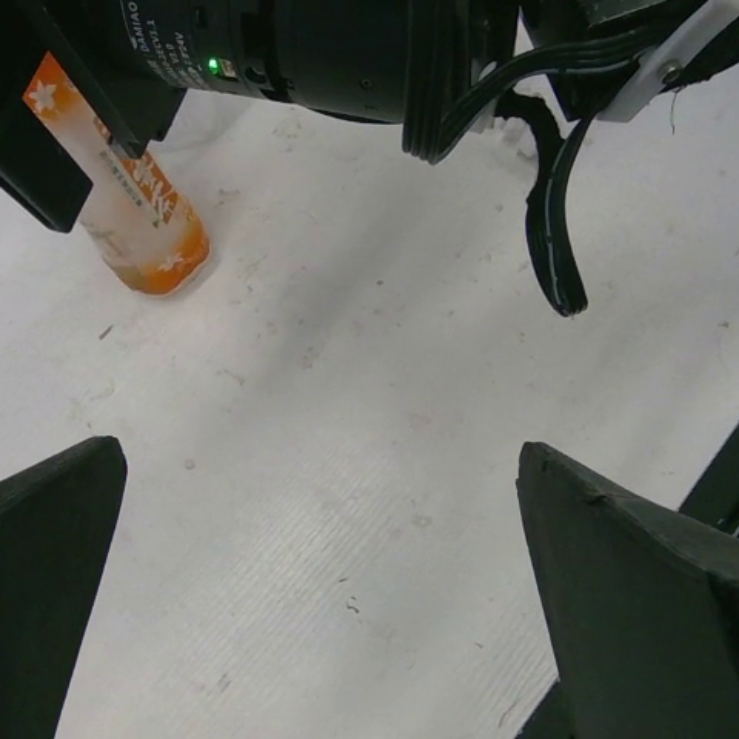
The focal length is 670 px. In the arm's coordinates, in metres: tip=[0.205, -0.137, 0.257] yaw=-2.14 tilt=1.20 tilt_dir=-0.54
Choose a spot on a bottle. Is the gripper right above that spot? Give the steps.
Bottle: at (139, 219)
Going straight down, the gripper lands at: (372, 538)
Gap right in the image ~ -0.124 m
Gap up in the image ~ 0.166 m
Image right, in the arm's axes = (cos(yaw), sin(yaw)) = (cos(-2.14), sin(-2.14)) = (-0.539, -0.842)
Image up, in the arm's axes = (-sin(yaw), cos(yaw)) = (0.842, -0.539)
Move = gap right * image right + gap up * image up = -0.124 * (-0.539, -0.842) + 0.166 * (0.842, -0.539) = (0.207, 0.015) m
New position = tip + move = (0.205, -0.137) + (0.207, 0.015) = (0.412, -0.122) m
Distance to move = sqrt(0.207**2 + 0.015**2) = 0.208 m
Lined up (within 0.02 m)? 0.208 >= 0.02, so no
